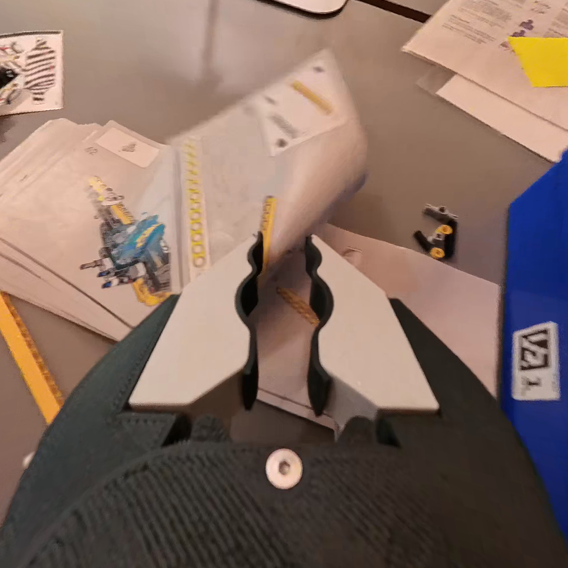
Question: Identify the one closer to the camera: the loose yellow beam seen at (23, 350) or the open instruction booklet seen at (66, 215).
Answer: The loose yellow beam is closest.

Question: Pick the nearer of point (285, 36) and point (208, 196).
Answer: Point (208, 196) is in front.

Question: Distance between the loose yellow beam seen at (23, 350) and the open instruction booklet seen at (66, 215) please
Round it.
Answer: 9 centimeters or so.

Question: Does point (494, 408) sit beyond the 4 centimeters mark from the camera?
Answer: Yes

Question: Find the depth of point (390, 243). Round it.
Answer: Approximately 22 centimeters.

